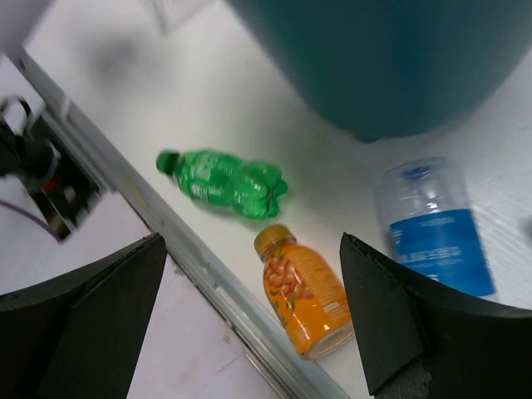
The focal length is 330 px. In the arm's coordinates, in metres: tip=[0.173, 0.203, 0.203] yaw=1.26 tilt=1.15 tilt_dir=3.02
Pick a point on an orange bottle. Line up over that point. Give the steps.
Orange bottle: at (305, 294)
Spot straight below the gripper: (323, 258)
Offset right in the picture ≈ -0.010 m
Offset up in the picture ≈ -0.030 m
Picture right, in the arm's axes = (cos(yaw), sin(yaw)) = (cos(1.26), sin(1.26)) = (0.306, 0.952)
Picture up, in the arm's axes = (-sin(yaw), cos(yaw)) = (-0.952, 0.306)
Move = offset right * picture right + offset up * picture up = -0.010 * (0.306, 0.952) + (-0.030) * (-0.952, 0.306) = (0.025, -0.019) m
Goal = tip + move = (0.173, 0.203) + (0.025, -0.019) = (0.198, 0.184) m
Length of the move = sqrt(0.025^2 + (-0.019)^2) = 0.031 m
Lined up to begin with (within 0.02 m)? 0.031 >= 0.02, so no
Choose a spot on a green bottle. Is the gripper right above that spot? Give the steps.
Green bottle: at (219, 179)
Spot straight below the gripper: (323, 258)
Offset right in the picture ≈ -0.103 m
Offset up in the picture ≈ 0.081 m
Picture right, in the arm's axes = (cos(yaw), sin(yaw)) = (cos(1.26), sin(1.26)) = (0.306, 0.952)
Picture up, in the arm's axes = (-sin(yaw), cos(yaw)) = (-0.952, 0.306)
Move = offset right * picture right + offset up * picture up = -0.103 * (0.306, 0.952) + 0.081 * (-0.952, 0.306) = (-0.109, -0.073) m
Goal = tip + move = (0.173, 0.203) + (-0.109, -0.073) = (0.064, 0.130) m
Length of the move = sqrt((-0.109)^2 + (-0.073)^2) = 0.131 m
Lined up (within 0.02 m)? 0.131 >= 0.02, so no
